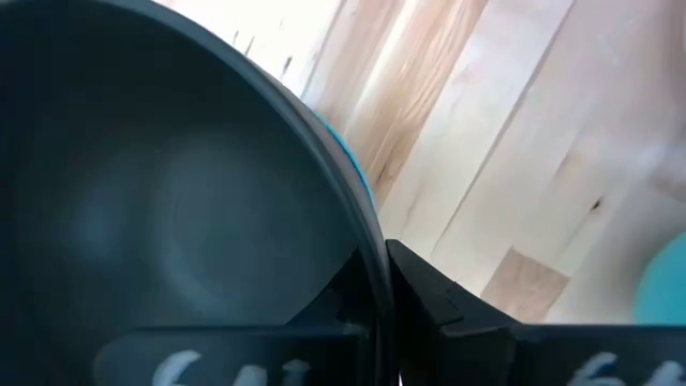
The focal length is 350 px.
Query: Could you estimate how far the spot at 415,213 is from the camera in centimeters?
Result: The distance from the camera to the spot at 415,213 is 22.8 cm.
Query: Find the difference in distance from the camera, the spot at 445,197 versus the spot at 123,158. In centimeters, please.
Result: The depth gap between the spot at 123,158 and the farther spot at 445,197 is 9.4 cm.
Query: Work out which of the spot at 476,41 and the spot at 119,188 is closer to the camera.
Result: The spot at 476,41 and the spot at 119,188 differ in depth, and the closer of them is the spot at 119,188.
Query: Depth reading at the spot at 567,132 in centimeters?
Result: From the viewpoint of this photo, the spot at 567,132 is 21.2 cm away.
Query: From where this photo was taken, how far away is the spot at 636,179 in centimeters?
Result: In this image, the depth of the spot at 636,179 is roughly 21.4 cm.
